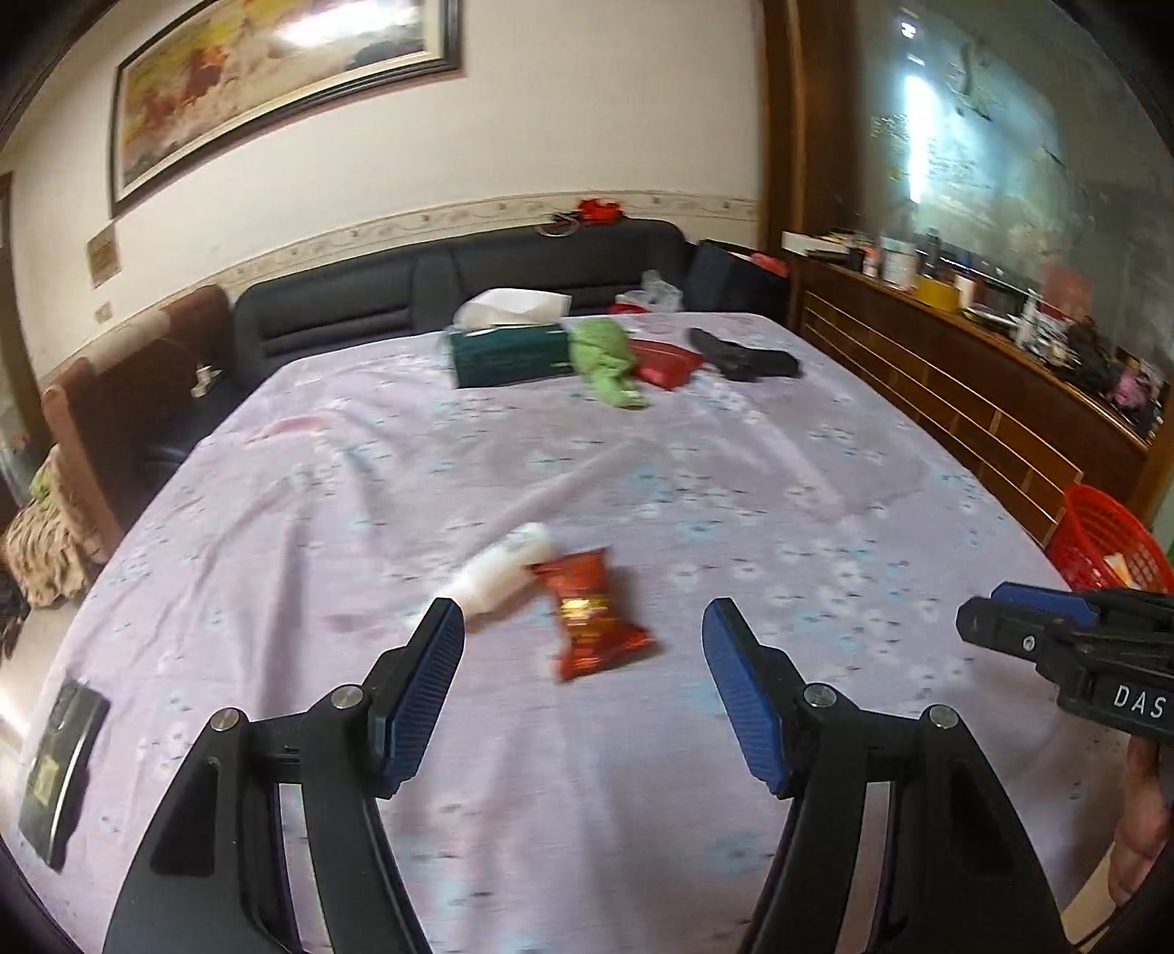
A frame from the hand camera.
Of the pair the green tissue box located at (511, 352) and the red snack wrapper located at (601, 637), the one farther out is the green tissue box.
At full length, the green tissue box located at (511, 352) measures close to 133 mm.
